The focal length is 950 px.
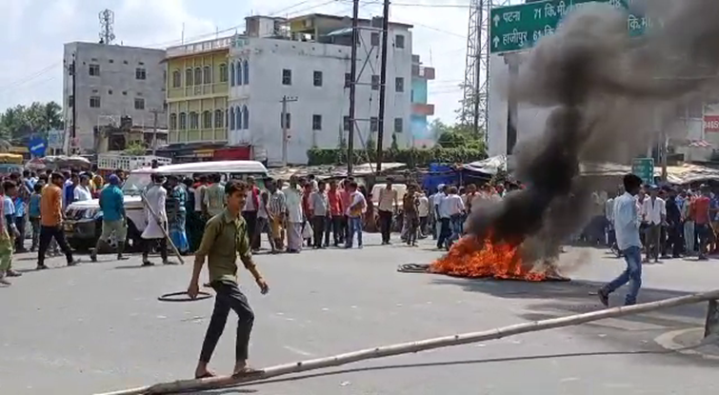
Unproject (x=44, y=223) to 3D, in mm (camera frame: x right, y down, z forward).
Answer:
(-5218, 426, 15656)

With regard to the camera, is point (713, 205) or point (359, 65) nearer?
point (713, 205)

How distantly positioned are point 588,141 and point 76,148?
53490 mm

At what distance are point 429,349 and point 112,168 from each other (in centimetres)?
3175

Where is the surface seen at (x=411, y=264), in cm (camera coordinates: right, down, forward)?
(99, 126, 1784)

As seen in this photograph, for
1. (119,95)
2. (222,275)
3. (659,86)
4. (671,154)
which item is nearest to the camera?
(222,275)

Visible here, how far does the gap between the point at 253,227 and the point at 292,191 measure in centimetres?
125

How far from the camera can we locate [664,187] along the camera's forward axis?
2219cm

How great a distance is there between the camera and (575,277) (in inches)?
640

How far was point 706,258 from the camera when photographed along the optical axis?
71.4ft

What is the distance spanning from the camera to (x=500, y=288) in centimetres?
1427

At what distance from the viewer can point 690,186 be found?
96.6ft

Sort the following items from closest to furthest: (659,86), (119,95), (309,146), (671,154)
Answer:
(659,86)
(671,154)
(309,146)
(119,95)

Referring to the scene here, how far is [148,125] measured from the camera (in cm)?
7988

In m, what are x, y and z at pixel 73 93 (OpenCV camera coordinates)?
(-17.54, -6.37, 58.06)

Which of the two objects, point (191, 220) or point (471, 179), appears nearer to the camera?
point (191, 220)

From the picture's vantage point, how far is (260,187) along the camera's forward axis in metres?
22.5

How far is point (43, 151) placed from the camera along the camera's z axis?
4925cm

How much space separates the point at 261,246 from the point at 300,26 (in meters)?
47.1

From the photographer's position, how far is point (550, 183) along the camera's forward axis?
1496 cm

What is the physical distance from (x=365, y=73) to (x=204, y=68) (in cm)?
1127

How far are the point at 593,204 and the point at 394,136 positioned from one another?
48648 mm

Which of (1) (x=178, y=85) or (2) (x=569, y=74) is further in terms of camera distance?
(1) (x=178, y=85)
